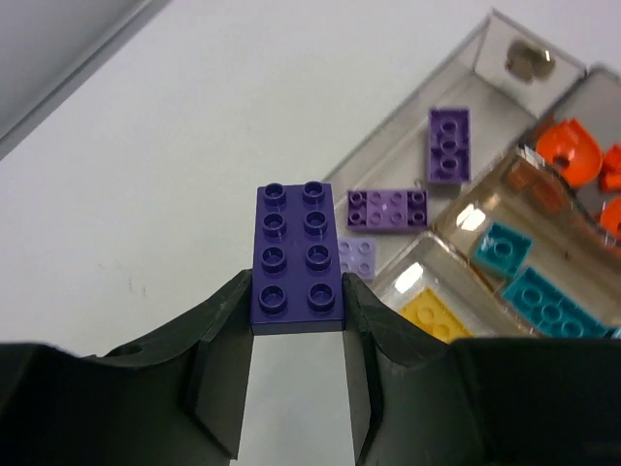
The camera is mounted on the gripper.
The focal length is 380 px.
Query: The round orange lego @ (566, 146) is the destination. Which way should the dark purple two-by-four plastic brick @ (391, 211) be pushed: left or right?
Result: Right
Query: Given a 70 millimetres finger opening, is the dark purple two-by-four plastic brick @ (391, 211) too wide? Return a boolean.
Result: False
